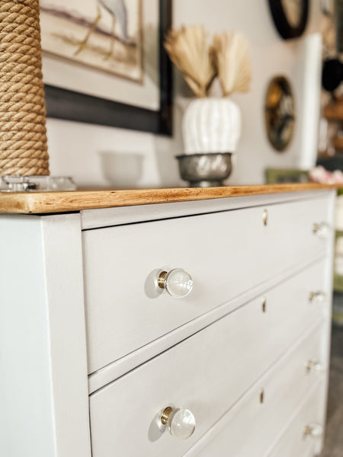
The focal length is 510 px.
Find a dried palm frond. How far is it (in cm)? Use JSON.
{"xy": [192, 57], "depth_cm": 141.1}
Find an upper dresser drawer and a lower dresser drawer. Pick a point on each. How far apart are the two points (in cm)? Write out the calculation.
Upper dresser drawer: at (190, 250), depth ≈ 99.7 cm
Lower dresser drawer: at (268, 406), depth ≈ 132.0 cm
Difference in the image plane ≈ 46.5 cm
Depth difference = 132.0 - 99.7 = 32.3 cm
Total distance = √(difference in the image plane² + depth difference²) = √(46.5² + 32.3²) = 56.6 cm
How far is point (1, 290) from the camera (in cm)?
85.5
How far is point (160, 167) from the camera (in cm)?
161.7
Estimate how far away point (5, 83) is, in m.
0.93
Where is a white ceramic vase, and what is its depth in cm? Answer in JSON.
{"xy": [211, 126], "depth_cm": 143.8}
